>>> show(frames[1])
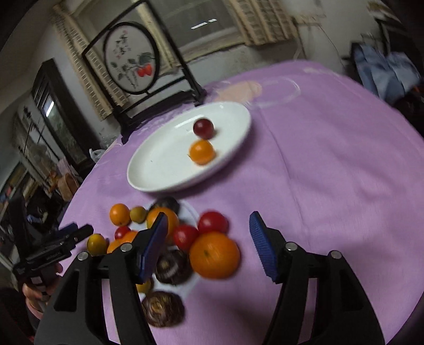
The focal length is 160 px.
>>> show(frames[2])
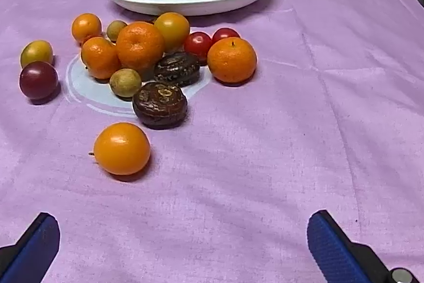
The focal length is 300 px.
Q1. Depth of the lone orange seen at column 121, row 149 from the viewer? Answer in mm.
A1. 188mm.

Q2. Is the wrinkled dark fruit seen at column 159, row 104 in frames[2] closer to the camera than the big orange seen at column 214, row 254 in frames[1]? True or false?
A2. False.

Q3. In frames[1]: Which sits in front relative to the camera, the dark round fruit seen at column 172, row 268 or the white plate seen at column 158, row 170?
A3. The dark round fruit.

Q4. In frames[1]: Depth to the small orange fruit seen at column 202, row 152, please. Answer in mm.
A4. 229mm.

